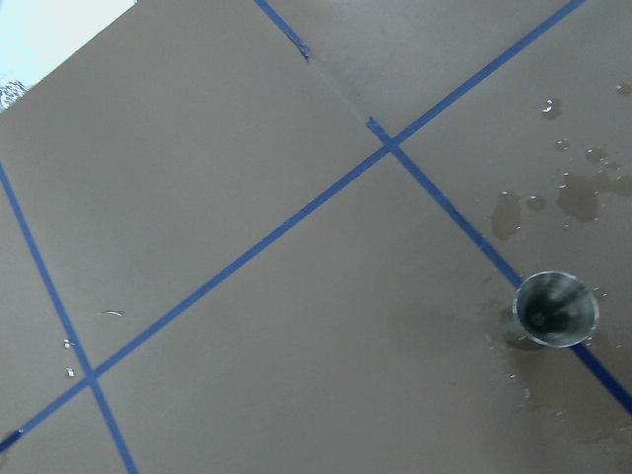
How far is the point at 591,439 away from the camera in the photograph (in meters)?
0.361

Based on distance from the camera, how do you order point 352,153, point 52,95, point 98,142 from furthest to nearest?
point 52,95 > point 98,142 > point 352,153

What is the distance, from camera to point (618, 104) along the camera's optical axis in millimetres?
425

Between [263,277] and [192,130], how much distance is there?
0.667ft

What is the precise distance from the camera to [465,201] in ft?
1.433

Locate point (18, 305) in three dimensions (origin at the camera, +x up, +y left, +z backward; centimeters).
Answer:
(-7.8, 35.0, -53.8)

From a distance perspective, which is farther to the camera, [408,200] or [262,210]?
[262,210]

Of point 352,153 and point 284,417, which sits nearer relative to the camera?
point 284,417

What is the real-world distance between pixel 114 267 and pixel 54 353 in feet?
0.373

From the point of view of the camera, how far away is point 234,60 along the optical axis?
1.809 ft

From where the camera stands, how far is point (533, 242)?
412 mm

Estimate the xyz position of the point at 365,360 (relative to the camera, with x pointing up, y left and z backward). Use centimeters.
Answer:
(-11.1, -4.5, -42.1)

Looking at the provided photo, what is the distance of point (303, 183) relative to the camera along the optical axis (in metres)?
0.485

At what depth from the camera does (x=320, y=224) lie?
1.536 feet

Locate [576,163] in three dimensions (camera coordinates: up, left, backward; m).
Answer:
(0.070, -0.238, -0.420)

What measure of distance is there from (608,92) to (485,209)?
161 millimetres

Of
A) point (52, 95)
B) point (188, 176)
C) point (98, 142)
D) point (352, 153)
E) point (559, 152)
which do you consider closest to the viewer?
point (559, 152)

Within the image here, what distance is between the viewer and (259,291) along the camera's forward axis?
1.527 feet

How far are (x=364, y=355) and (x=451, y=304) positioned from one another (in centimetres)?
9.2

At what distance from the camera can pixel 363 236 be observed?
0.453 m

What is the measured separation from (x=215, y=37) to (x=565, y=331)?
19.72 inches

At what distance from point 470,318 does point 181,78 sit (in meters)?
0.435

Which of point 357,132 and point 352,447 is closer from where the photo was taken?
point 352,447
